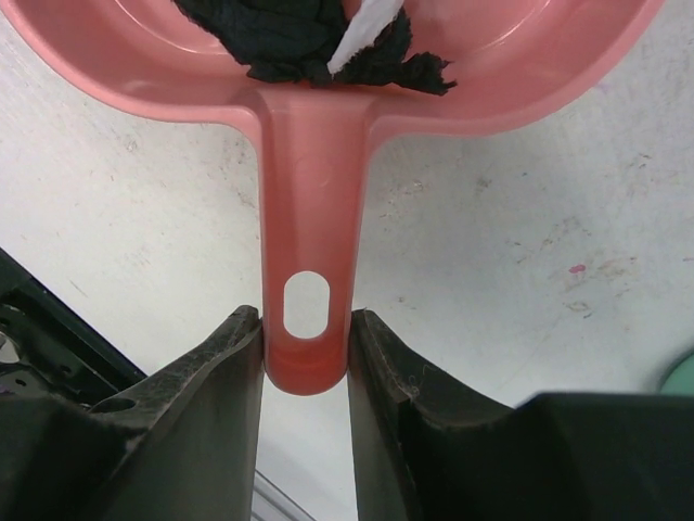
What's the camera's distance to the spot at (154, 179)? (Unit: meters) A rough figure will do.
About 0.17 meters
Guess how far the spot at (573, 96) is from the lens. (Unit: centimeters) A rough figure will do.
About 11 centimeters
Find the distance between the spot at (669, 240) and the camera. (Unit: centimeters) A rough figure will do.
About 17 centimeters
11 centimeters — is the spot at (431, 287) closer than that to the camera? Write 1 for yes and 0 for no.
0
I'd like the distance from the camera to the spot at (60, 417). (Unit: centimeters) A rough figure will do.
About 4 centimeters
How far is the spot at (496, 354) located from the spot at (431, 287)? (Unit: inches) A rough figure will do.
About 2 inches
